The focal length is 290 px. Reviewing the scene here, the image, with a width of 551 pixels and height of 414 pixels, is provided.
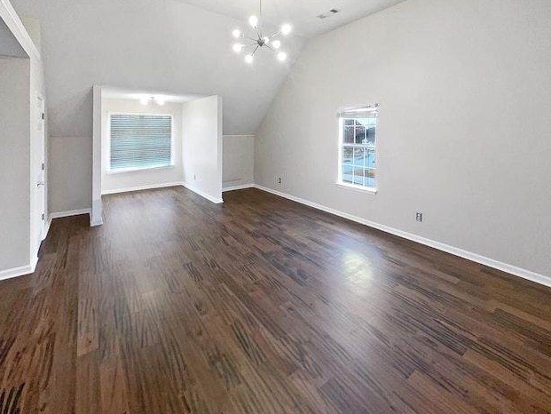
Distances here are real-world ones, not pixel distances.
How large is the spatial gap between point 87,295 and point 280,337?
1994 millimetres

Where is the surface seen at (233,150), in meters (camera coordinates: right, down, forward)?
(-1.16, -1.56, 7.98)

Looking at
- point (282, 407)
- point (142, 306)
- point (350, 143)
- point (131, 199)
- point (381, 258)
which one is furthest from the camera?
point (131, 199)

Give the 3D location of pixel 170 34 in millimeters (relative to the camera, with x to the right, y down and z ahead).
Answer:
(-1598, -2629, 4391)

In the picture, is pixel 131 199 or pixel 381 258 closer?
pixel 381 258

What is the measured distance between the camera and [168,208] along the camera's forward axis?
6.05 metres

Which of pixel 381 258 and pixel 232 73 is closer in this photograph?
pixel 381 258

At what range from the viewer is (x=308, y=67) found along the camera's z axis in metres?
5.91

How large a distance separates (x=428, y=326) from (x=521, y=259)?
182 cm

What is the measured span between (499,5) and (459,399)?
3982 mm

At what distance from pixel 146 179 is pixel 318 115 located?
16.1 ft

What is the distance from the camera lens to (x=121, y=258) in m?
3.69

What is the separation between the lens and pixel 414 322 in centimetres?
249

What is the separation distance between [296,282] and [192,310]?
1.14 meters

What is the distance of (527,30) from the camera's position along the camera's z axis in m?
3.09

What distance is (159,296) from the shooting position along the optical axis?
285cm

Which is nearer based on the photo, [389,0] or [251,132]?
[389,0]

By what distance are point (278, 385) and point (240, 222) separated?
11.6 ft

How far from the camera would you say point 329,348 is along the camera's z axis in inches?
85.6

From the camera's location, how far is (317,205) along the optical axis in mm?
6172

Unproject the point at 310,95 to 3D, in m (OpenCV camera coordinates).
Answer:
(0.72, -2.31, 6.01)

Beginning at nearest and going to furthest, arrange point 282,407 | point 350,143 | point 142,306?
point 282,407 → point 142,306 → point 350,143

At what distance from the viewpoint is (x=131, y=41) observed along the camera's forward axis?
4272mm
